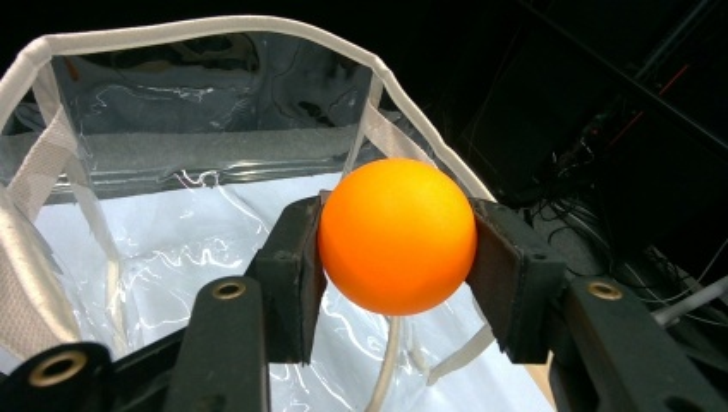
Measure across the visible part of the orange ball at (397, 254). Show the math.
True span ≈ 3.7 cm
Edge pixels: (397, 158), (397, 315)
Apparent span = 315 − 158 = 157 px
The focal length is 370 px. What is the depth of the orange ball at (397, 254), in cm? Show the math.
Distance from the camera = focal length × true span ÷ apparent span = 370 × 3.7 ÷ 157 = 8.7 cm
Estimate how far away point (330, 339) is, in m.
0.343
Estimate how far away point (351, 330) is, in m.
0.356
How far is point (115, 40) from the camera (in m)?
0.206
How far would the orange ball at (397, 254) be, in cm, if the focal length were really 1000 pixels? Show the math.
Distance from the camera = focal length × true span ÷ apparent span = 1000 × 3.7 ÷ 157 = 23.6 cm
